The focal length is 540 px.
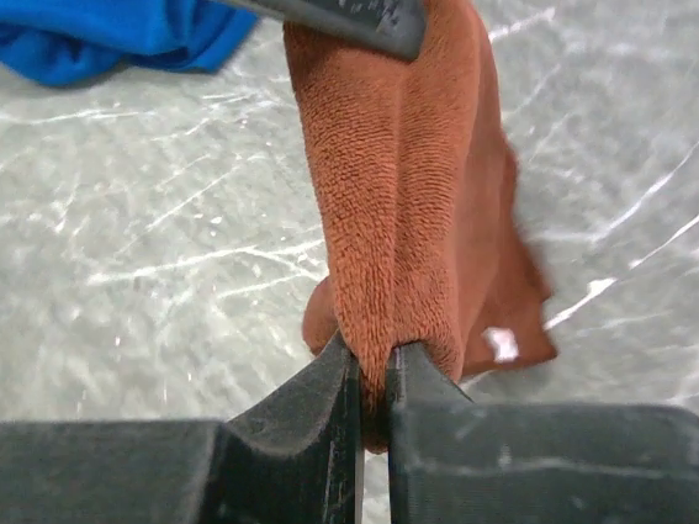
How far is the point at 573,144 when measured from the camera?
0.415m

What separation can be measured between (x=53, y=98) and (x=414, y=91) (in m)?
0.375

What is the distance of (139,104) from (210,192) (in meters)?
0.095

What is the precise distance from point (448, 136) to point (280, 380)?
9.75 inches

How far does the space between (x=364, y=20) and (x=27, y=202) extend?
0.346 metres

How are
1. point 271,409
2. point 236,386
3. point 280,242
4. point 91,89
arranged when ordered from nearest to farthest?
1. point 271,409
2. point 236,386
3. point 280,242
4. point 91,89

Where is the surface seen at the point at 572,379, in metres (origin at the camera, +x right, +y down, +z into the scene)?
(0.153, 0.080, 0.351)

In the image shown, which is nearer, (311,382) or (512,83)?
(311,382)

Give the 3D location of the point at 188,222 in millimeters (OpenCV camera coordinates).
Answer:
(-112, -28, 390)

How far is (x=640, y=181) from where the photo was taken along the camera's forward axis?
0.404 m

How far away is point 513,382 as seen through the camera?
0.351 m

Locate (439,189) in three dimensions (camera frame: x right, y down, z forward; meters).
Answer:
(0.023, -0.019, 0.137)

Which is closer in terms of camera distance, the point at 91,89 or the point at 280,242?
the point at 280,242

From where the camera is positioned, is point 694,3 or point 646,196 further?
point 694,3

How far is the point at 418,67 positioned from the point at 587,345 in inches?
11.08

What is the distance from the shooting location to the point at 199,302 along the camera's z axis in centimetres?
37.0

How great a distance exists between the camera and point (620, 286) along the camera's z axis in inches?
14.74

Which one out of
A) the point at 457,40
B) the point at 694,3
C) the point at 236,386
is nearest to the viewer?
the point at 457,40

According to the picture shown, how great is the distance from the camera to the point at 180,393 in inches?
13.74

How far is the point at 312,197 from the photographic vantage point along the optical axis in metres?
0.397

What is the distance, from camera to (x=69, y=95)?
1.394 ft

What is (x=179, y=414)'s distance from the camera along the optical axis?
0.345 metres

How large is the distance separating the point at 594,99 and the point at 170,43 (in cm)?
33.7
